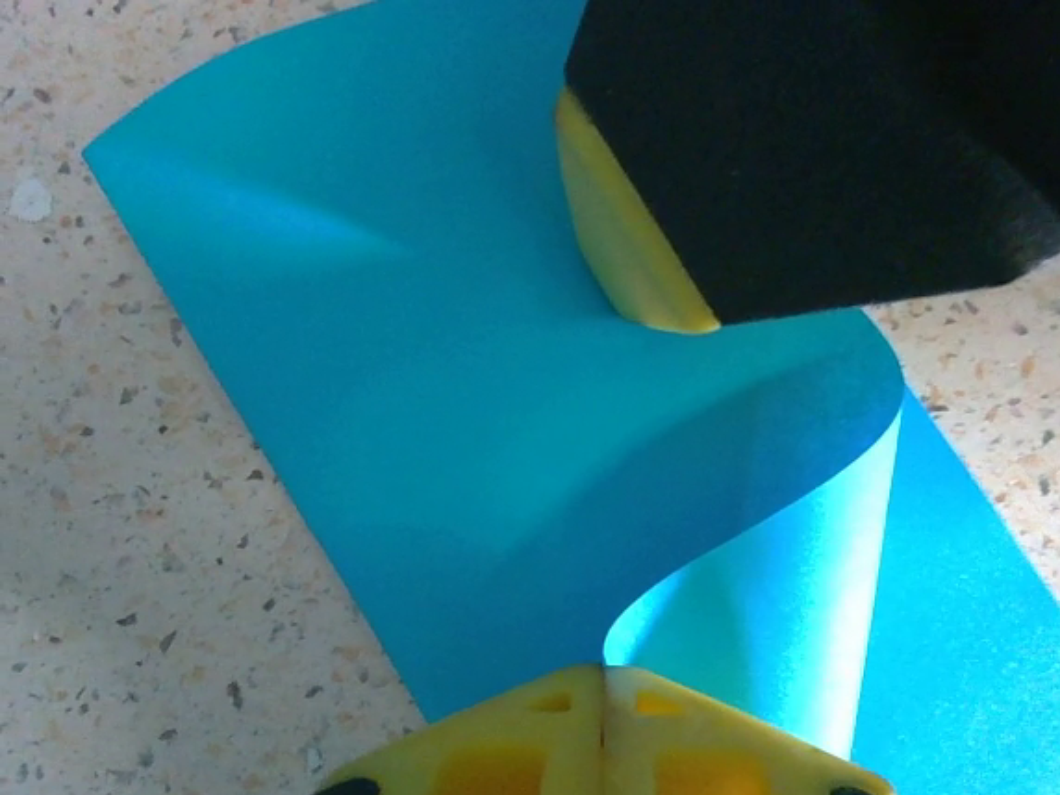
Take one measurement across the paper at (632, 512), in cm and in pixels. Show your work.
Real size ~ 9.5 cm
Edge pixels: (398, 670), (884, 344)
Size in pixels = sqrt((884 - 398)**2 + (670 - 344)**2) = 585 px
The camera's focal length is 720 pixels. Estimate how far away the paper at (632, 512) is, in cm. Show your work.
Depth = focal length * real size / size in pixels = 720 * 9.5 / 585 = 11.7 cm
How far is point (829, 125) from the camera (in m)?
0.068
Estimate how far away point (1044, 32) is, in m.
0.058
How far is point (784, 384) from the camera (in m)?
0.118
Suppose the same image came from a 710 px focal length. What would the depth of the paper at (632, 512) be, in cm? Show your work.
Depth = focal length * real size / size in pixels = 710 * 9.5 / 585 = 11.5 cm
